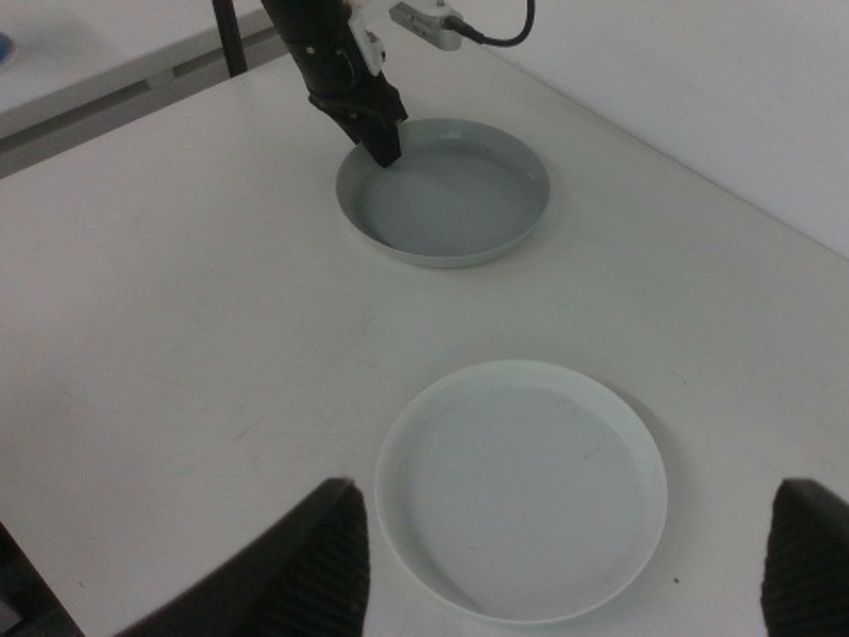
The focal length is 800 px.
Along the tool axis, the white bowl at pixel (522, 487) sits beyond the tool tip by 358 millimetres.
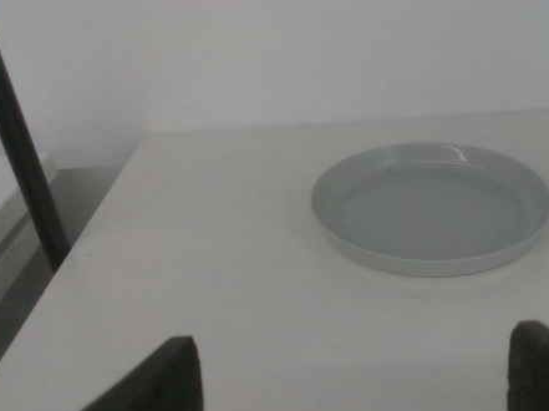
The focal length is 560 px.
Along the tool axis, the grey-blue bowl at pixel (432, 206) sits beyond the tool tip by 340 millimetres.
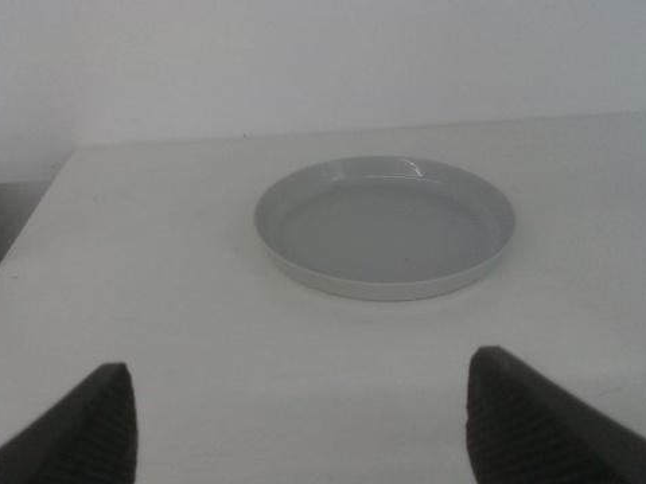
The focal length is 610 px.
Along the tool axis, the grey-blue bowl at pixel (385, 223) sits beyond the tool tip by 341 millimetres.
